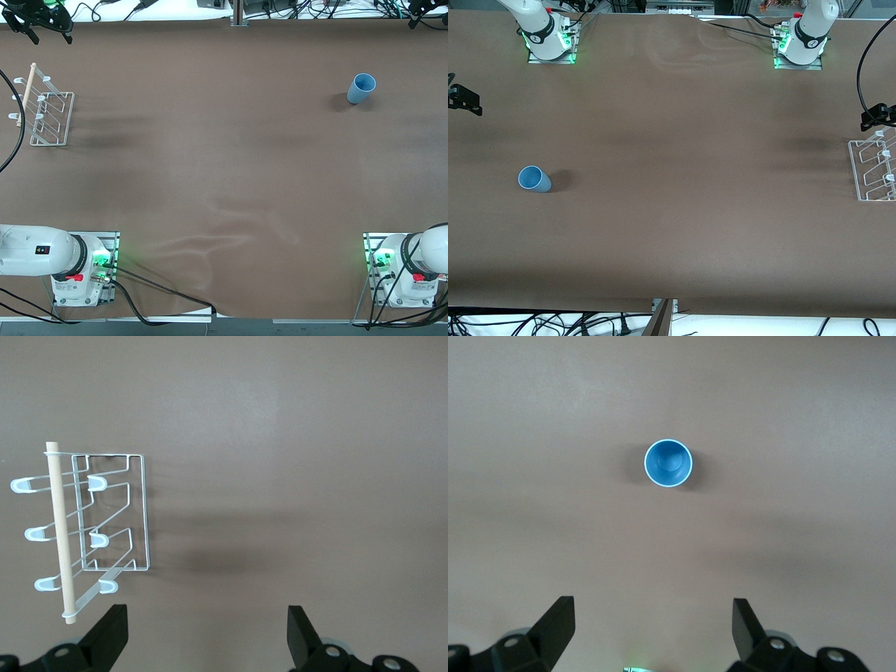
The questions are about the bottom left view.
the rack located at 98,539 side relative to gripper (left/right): Left.
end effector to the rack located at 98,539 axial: 212 mm.
